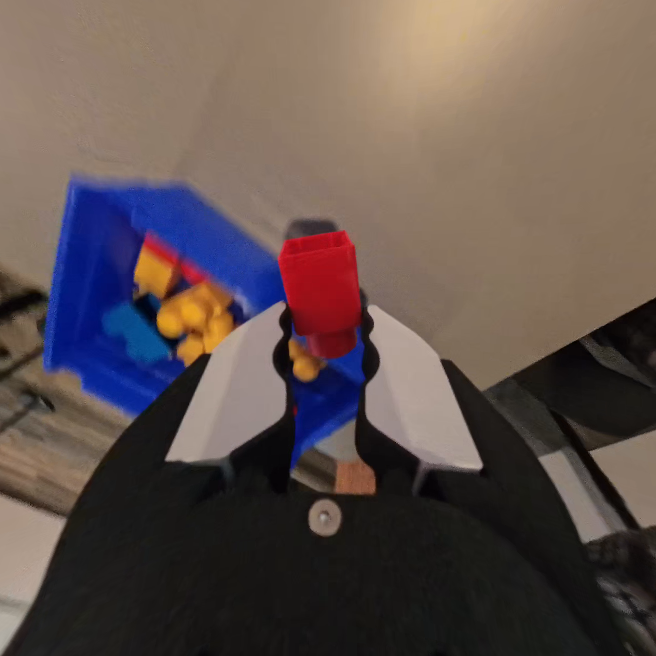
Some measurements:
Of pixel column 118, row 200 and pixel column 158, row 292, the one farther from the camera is pixel column 158, row 292.
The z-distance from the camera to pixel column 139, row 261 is 26.2 centimetres.
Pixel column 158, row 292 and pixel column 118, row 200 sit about 12.6 centimetres from each other.
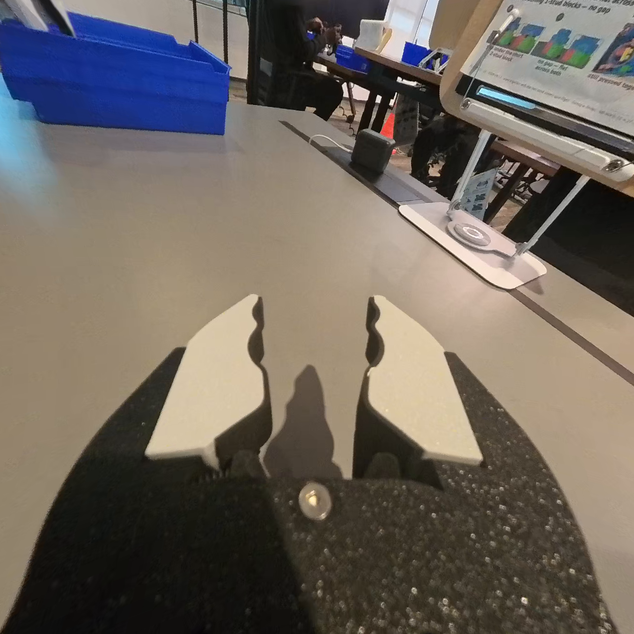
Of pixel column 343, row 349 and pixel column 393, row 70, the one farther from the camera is pixel column 393, row 70.
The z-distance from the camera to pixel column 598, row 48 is 27.1 centimetres.
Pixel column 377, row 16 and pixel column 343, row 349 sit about 534.5 centimetres from each other.
